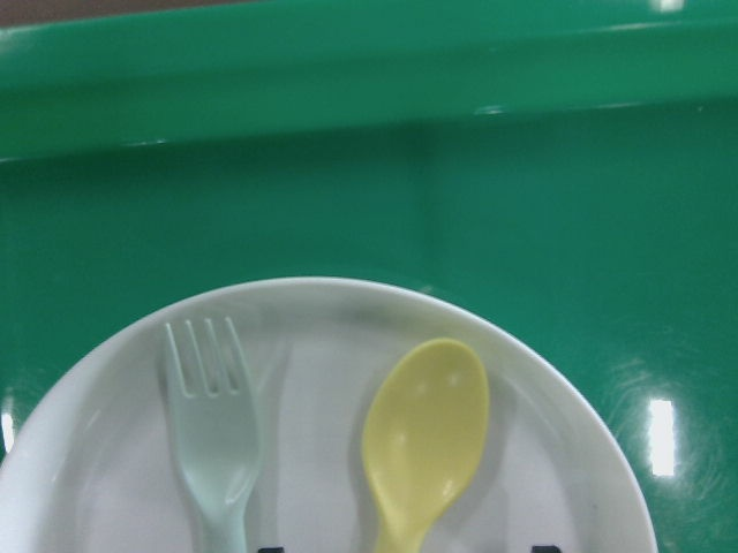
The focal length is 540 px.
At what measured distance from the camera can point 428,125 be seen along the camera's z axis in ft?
0.492

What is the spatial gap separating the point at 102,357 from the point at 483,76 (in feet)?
0.416

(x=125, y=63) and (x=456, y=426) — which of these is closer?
(x=125, y=63)

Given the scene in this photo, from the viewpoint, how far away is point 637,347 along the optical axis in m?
0.156

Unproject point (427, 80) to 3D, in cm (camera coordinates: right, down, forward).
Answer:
(1.5, -5.1, 13.8)

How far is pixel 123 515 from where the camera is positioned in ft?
0.517

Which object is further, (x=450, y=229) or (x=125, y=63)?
(x=450, y=229)

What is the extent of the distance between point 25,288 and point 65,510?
0.066m

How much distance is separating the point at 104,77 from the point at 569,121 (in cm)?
12.1

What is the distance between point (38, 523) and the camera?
15.0 centimetres

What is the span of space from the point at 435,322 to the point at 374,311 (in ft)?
0.056

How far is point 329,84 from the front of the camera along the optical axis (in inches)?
5.36

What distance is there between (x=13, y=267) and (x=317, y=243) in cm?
8.9

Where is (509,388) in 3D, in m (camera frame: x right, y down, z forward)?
(0.039, 0.031, 0.151)

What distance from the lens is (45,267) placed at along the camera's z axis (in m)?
0.156

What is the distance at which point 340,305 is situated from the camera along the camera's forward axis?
146 millimetres

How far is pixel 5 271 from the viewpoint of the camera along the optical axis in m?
0.156

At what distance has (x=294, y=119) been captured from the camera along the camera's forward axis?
146 millimetres

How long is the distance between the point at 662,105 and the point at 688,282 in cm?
5.1

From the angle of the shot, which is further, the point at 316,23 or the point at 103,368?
the point at 103,368

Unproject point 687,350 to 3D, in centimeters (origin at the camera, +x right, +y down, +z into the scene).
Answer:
(9.2, 2.1, 15.5)
